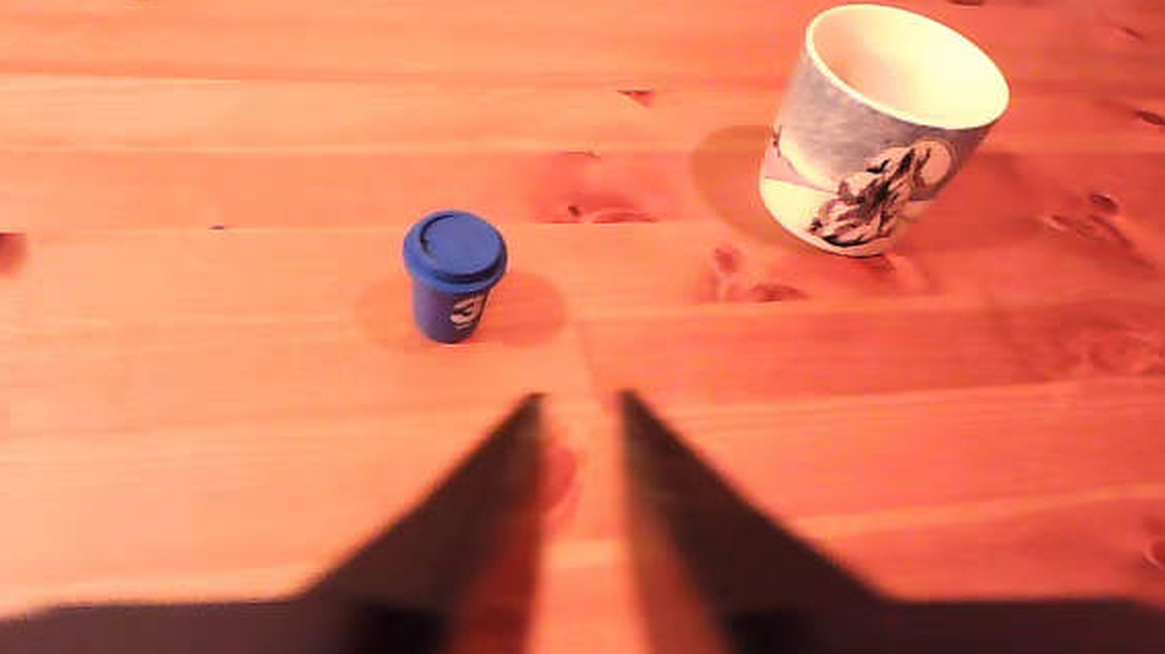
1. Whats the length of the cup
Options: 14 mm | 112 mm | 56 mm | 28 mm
112 mm
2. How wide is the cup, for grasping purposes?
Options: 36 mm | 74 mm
74 mm
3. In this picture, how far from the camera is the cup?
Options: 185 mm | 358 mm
358 mm
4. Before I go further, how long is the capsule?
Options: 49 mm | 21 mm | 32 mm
49 mm
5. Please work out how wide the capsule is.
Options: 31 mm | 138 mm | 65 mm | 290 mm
31 mm
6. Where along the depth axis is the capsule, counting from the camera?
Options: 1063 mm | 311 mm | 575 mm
311 mm
